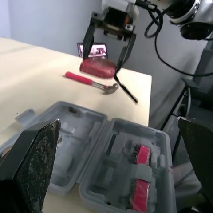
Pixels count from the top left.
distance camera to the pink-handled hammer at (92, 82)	0.537 m.
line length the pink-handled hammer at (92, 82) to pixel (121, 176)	0.347 m.
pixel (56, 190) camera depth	0.206 m.
